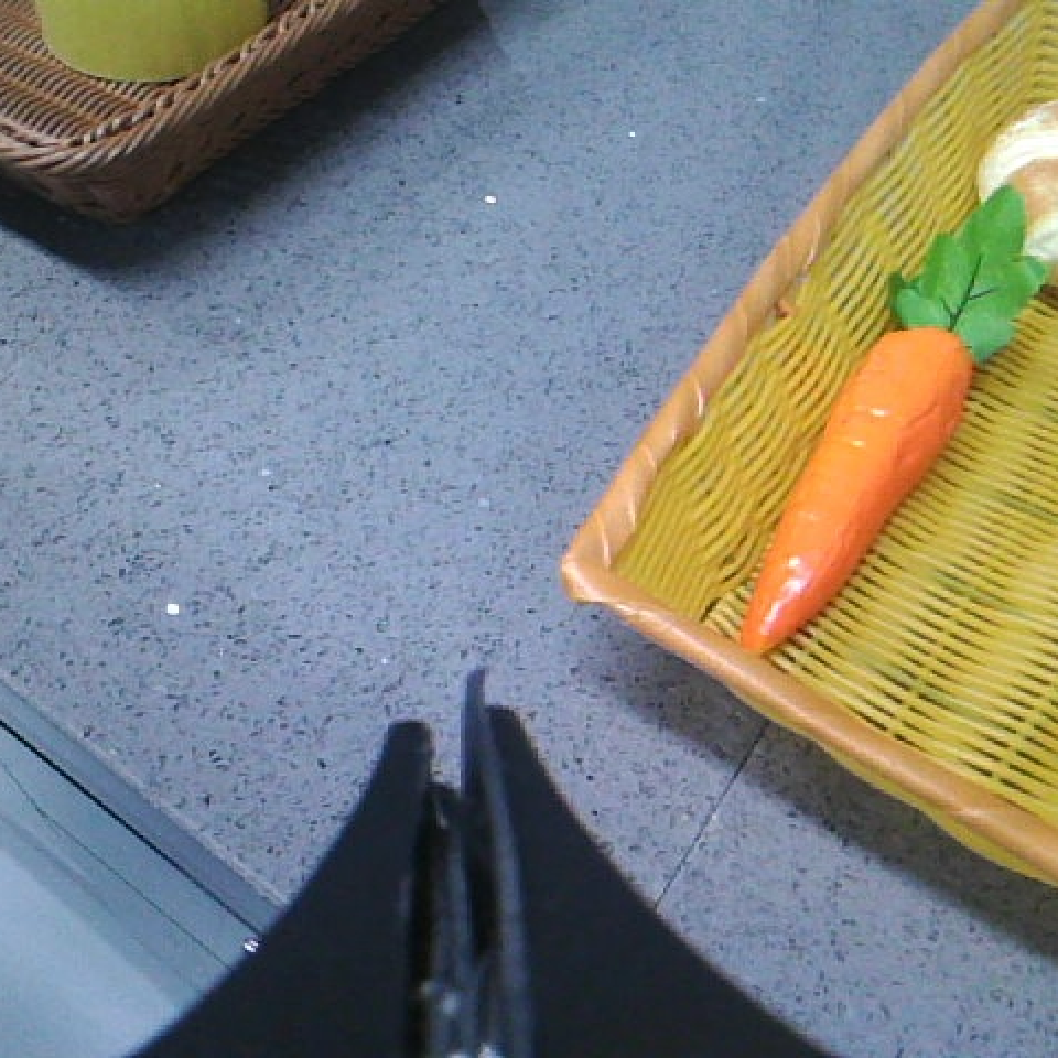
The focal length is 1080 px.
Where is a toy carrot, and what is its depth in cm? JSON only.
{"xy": [895, 413], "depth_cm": 35.9}
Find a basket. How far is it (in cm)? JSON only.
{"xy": [975, 673], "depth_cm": 34.2}
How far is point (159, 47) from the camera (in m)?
0.49
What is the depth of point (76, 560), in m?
0.37
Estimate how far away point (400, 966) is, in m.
0.07
